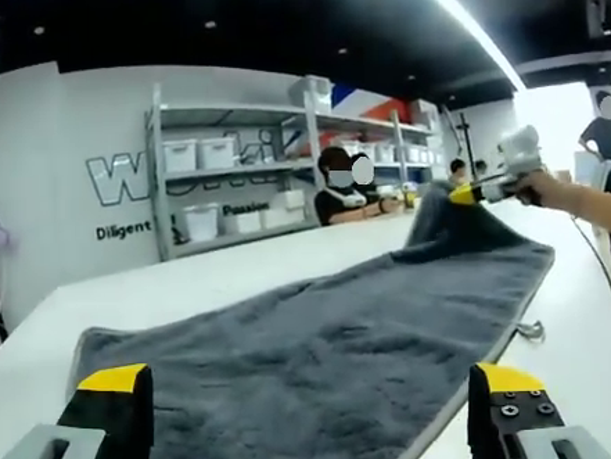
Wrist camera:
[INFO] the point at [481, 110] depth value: 17 ft
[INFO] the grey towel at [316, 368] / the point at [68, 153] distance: 9 ft
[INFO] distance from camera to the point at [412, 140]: 15 ft
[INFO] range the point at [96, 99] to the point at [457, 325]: 10 ft
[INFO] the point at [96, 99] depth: 7 ft
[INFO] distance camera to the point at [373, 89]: 14 ft
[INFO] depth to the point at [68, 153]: 6 ft
